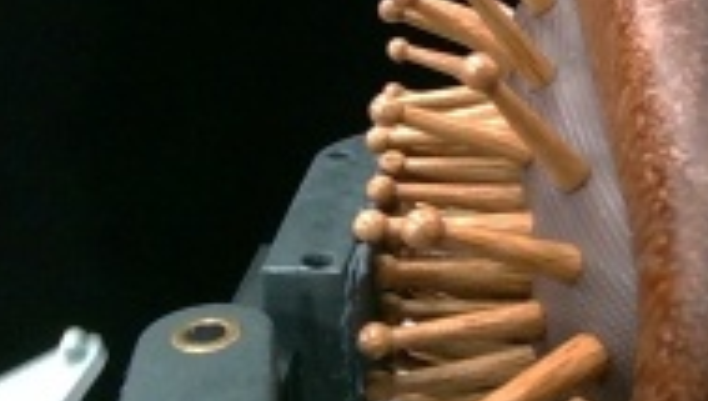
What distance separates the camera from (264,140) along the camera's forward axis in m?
1.32

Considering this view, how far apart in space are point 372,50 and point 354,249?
130.1 cm

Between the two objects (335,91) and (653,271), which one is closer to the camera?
(653,271)

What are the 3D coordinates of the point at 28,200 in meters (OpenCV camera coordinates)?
(-0.451, -0.003, 1.225)

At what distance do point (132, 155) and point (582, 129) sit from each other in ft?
3.99

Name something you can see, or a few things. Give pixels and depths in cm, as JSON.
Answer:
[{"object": "brush", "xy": [676, 219], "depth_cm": 6.5}]

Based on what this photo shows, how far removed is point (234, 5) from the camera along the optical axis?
4.117 feet

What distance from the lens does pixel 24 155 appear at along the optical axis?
1.21 m

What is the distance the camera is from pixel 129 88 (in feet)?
4.03

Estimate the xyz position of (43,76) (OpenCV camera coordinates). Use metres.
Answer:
(-0.421, -0.173, 1.183)

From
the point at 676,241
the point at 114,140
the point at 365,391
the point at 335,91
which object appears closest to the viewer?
the point at 676,241

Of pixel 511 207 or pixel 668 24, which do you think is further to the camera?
pixel 511 207

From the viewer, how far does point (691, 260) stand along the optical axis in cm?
6.4

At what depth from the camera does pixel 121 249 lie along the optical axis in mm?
1284

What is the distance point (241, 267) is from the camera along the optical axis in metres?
1.36

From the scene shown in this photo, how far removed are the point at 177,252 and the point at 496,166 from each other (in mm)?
1244

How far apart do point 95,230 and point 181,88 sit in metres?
0.24

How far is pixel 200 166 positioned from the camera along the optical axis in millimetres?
1296
